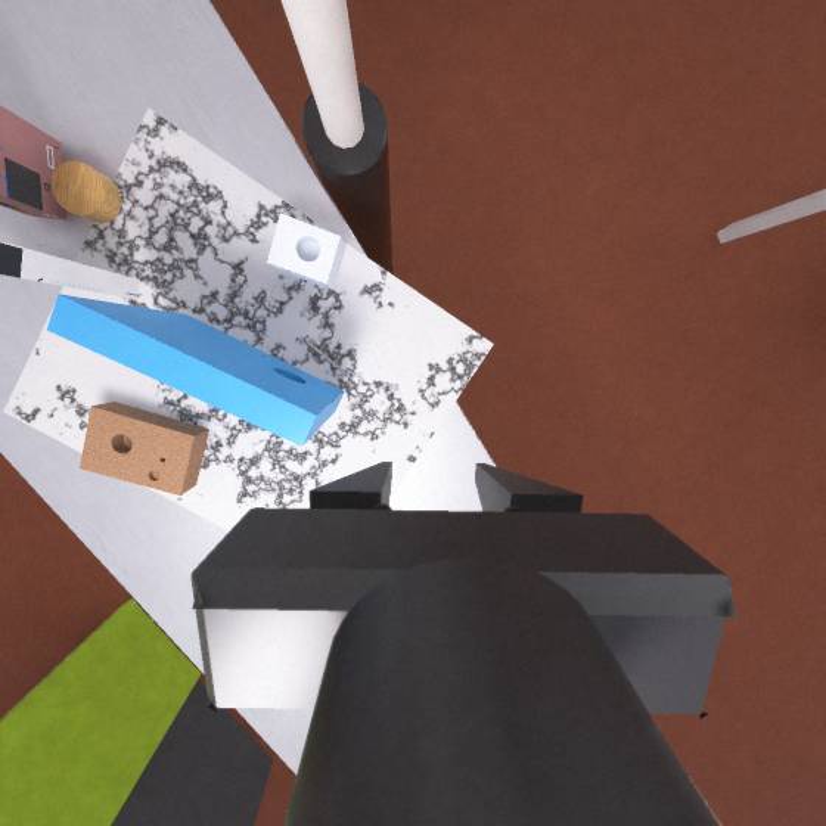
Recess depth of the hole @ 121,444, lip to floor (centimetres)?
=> 1.8 centimeters
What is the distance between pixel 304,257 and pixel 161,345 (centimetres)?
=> 18.2 centimeters
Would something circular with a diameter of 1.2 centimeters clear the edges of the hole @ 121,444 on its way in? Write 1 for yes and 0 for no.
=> 1
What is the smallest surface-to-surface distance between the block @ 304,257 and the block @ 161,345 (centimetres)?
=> 9.4 centimeters
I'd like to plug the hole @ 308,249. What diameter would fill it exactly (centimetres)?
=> 2.5 centimeters
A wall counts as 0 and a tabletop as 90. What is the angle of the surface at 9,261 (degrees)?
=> 0°
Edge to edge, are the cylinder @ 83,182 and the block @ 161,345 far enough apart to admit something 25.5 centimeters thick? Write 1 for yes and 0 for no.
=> 0
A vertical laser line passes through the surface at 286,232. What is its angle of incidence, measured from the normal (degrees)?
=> 0°
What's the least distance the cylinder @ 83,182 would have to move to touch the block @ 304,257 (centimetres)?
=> 18.0 centimeters
